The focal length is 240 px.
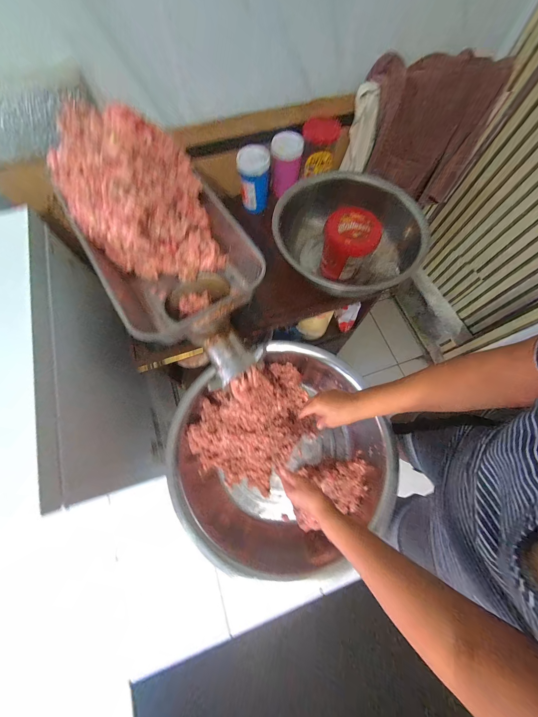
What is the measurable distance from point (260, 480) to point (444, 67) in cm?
129.0

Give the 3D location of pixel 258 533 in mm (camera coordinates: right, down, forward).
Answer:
(-26, 470, 652)

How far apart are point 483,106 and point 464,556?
1.23m

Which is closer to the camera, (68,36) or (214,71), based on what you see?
(68,36)

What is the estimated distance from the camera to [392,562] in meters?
0.35

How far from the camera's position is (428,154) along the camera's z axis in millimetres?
893

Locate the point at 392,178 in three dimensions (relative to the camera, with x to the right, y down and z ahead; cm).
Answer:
(49.7, -72.4, 97.4)

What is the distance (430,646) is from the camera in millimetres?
275

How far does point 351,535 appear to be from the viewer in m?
0.40

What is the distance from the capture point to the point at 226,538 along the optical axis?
0.62 meters

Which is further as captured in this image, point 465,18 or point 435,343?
point 435,343

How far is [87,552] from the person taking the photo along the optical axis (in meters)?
1.71

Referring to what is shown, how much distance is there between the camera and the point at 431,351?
4.341ft

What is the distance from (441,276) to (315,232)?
0.91 m

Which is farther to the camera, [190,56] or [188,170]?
[190,56]

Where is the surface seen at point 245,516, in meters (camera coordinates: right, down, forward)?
(-0.067, 0.455, 0.697)

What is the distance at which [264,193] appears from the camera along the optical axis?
0.71 meters

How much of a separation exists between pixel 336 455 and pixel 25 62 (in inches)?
45.78

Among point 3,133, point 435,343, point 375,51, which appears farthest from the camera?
point 435,343

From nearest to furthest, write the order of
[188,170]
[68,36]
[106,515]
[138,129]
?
1. [138,129]
2. [188,170]
3. [68,36]
4. [106,515]

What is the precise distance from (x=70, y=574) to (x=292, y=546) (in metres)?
1.85

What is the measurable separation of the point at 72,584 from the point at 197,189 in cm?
231.3

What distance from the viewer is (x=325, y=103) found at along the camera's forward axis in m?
0.64
